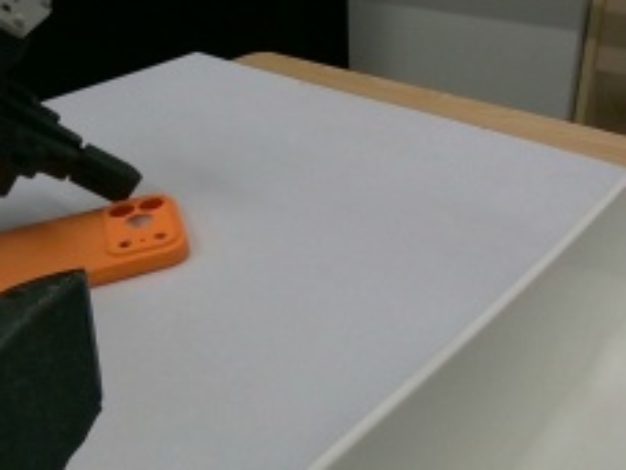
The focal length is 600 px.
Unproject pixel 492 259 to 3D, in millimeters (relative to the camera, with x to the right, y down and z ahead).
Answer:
(101, 14, 329)

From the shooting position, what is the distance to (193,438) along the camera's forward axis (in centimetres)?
24.5

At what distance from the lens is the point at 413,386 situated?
0.443ft

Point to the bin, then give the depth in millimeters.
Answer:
(503, 309), 157 millimeters

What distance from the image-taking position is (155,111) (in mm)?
578

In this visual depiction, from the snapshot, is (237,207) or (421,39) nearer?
(237,207)

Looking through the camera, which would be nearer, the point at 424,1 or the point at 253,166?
the point at 253,166

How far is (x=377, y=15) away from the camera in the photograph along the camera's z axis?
166.1 cm

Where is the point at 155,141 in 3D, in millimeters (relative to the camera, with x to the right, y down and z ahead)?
(-134, -79, 513)

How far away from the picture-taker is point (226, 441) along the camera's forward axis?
24.3 cm

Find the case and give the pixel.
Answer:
[23, 273]

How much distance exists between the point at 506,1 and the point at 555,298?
1.439 meters

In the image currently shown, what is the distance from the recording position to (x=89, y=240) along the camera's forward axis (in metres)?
0.363

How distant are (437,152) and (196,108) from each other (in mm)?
247

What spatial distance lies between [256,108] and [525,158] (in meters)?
0.252

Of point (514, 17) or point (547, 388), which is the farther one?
point (514, 17)

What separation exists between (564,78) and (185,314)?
4.581ft

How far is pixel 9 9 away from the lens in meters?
0.323

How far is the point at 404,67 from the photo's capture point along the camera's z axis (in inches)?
66.92
